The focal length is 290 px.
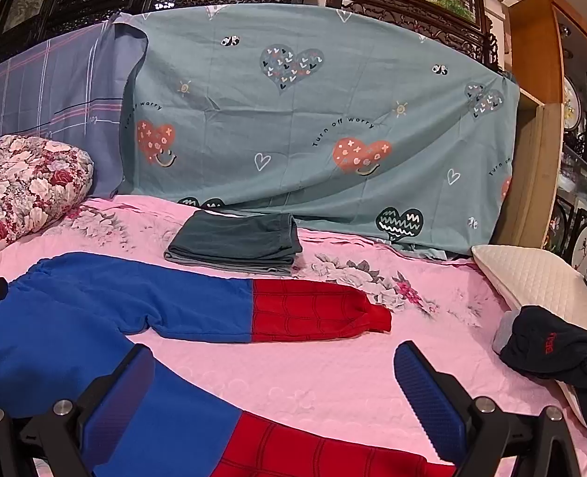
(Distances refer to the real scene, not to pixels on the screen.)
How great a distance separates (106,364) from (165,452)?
0.128m

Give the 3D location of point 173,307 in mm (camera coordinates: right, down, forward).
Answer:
(-169, 95, 374)

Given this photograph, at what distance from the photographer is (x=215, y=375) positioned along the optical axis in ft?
0.947

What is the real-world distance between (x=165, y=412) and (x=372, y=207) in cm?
71.4

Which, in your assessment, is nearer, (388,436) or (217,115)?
(388,436)

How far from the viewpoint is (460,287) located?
66.6 cm

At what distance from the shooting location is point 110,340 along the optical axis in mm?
271

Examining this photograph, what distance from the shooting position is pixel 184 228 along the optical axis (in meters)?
0.590

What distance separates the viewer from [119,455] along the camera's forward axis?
14.9 centimetres

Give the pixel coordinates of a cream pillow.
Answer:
[537, 281]

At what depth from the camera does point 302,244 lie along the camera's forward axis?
2.268 ft

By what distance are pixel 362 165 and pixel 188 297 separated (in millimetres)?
549

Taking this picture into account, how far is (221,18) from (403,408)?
3.153 feet

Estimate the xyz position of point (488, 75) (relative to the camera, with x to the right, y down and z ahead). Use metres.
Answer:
(0.620, -0.529, 0.647)

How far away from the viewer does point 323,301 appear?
46.7 cm

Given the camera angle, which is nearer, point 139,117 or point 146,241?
point 146,241

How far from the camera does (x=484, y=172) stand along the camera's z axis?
2.408ft

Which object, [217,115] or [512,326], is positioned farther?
[217,115]
